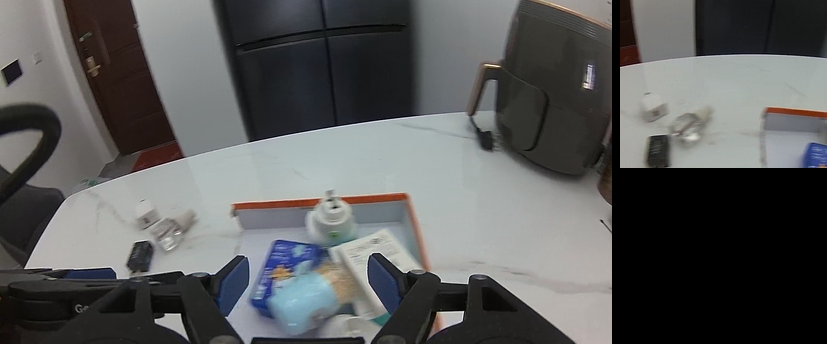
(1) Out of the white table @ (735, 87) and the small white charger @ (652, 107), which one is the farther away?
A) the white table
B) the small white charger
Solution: A
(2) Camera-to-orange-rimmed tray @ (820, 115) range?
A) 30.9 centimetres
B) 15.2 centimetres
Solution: A
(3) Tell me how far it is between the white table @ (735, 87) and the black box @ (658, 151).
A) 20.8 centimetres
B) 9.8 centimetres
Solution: A
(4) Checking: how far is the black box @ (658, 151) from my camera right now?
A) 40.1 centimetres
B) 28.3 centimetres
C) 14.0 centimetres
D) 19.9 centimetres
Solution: B
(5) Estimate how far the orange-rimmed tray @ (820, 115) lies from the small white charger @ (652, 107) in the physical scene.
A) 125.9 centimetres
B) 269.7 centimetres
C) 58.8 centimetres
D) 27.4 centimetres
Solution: D
